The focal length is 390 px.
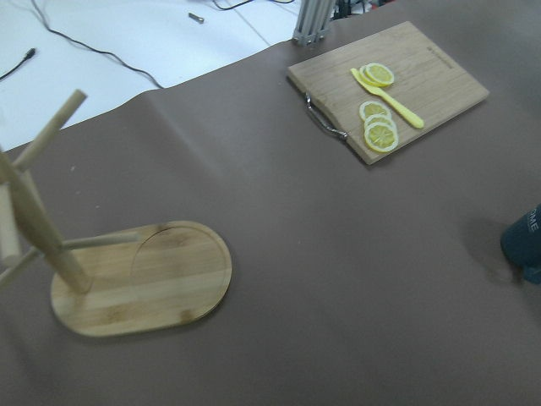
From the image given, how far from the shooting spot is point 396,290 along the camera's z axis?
54.5cm

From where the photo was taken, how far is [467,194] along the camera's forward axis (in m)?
0.65

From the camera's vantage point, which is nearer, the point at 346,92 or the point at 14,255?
the point at 14,255

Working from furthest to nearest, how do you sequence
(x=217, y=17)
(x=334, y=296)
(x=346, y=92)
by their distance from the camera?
(x=217, y=17) → (x=346, y=92) → (x=334, y=296)

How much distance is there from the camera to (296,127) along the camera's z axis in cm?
66.9

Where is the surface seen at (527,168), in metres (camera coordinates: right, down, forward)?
(0.458, -0.065, 0.699)

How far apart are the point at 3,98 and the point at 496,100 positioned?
953 millimetres

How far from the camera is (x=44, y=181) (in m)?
0.55

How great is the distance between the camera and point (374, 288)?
1.778ft

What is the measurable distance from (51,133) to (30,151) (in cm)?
2.1

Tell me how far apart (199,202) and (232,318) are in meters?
0.17

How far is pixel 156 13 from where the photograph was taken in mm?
925

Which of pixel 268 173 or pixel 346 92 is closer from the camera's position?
pixel 268 173

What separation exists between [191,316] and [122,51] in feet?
2.09

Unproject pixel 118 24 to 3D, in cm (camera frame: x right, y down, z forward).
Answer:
(-34.4, -40.8, 88.8)

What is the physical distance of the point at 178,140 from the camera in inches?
24.38

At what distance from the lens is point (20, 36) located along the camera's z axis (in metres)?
0.83

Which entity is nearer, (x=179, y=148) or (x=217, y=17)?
(x=179, y=148)

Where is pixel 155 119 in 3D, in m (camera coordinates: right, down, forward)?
(-0.186, -0.138, 0.633)

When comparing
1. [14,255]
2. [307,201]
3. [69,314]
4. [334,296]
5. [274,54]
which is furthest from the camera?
[274,54]

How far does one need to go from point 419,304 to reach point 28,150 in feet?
1.61

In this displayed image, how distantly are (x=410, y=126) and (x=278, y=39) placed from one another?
0.43 metres

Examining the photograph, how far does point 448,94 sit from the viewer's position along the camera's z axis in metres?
0.74
